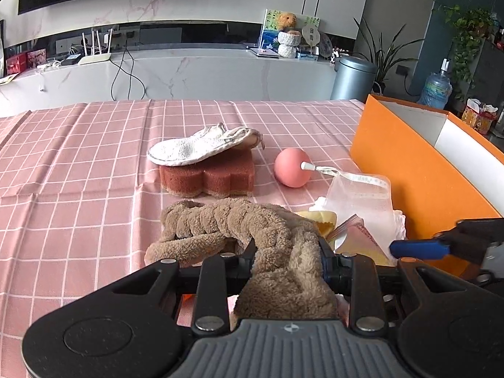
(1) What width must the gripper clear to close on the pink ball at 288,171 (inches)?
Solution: 2.0 in
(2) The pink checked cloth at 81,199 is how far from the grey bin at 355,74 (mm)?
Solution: 1534 mm
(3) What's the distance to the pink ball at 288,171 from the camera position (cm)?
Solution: 35.9 cm
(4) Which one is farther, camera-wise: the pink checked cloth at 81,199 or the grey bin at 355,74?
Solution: The grey bin
